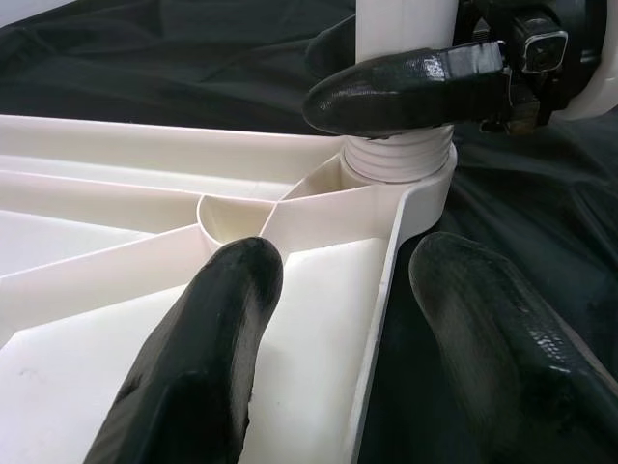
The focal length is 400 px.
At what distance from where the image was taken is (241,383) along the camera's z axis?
0.222ft

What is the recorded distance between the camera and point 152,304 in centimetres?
17.2

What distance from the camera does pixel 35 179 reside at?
0.205 metres

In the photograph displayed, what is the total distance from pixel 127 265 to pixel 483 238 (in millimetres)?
172

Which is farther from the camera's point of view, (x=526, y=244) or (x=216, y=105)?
(x=216, y=105)

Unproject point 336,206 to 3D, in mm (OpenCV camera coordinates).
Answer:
(11, -12, 175)

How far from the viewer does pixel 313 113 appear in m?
0.147

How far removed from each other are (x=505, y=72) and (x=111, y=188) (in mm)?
178

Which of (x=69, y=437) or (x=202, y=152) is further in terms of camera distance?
(x=202, y=152)

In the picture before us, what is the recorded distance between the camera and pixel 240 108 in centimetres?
29.9

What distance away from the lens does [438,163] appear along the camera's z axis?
0.174 meters

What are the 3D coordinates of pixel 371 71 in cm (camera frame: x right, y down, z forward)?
(2.0, -5.4, 13.1)

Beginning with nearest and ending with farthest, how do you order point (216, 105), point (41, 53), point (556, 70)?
point (556, 70)
point (216, 105)
point (41, 53)

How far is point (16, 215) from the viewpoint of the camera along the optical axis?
0.226 metres

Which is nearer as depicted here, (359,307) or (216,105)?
(359,307)

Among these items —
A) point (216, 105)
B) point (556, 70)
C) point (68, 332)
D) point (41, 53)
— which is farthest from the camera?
point (41, 53)

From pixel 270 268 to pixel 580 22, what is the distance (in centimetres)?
12.1

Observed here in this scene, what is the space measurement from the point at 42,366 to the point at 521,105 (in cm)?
20.8

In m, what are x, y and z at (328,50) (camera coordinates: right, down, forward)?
(0.008, -0.085, 0.182)

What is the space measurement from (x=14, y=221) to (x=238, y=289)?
8.50 inches

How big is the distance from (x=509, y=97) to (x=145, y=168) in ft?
0.666

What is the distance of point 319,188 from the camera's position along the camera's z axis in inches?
7.64

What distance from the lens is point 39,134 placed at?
0.249m
